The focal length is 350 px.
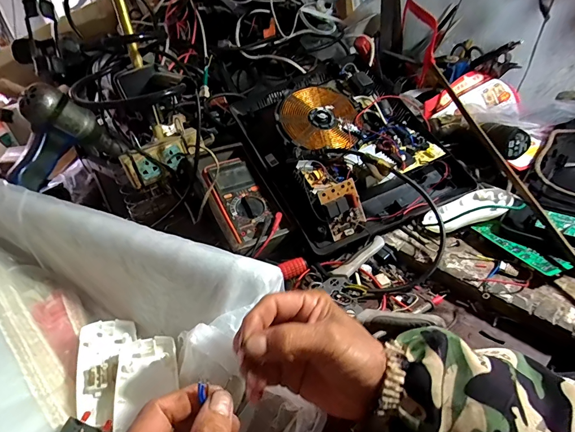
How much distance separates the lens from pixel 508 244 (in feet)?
1.495

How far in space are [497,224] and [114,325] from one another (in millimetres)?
509

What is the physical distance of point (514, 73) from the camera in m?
0.801

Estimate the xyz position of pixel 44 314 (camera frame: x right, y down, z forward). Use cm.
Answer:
(-26.7, 10.8, 38.4)

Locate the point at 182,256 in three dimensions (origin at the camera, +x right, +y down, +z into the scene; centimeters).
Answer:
(-10.6, 4.1, 35.4)

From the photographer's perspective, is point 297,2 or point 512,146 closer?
point 512,146

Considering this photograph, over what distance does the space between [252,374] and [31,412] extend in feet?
0.635

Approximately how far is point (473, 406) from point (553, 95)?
0.871 metres

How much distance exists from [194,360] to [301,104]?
1.507ft

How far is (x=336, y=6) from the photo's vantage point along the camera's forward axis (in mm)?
1051

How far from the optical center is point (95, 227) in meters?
0.383

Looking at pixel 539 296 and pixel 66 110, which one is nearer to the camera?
pixel 539 296

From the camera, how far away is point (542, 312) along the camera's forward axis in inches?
15.24

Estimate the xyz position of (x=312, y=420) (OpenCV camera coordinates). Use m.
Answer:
(0.023, 0.185, 0.316)

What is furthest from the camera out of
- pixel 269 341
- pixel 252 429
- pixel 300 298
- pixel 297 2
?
pixel 297 2

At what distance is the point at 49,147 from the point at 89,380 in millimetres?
319

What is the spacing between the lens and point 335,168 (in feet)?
1.764

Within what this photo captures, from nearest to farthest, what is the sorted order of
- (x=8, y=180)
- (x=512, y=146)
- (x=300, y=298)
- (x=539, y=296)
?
(x=300, y=298), (x=539, y=296), (x=8, y=180), (x=512, y=146)

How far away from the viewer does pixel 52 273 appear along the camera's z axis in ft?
1.412

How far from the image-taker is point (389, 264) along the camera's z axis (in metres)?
0.495

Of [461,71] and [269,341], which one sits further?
[461,71]

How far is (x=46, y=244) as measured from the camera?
1.330ft

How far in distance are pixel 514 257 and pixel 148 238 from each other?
44.2 cm
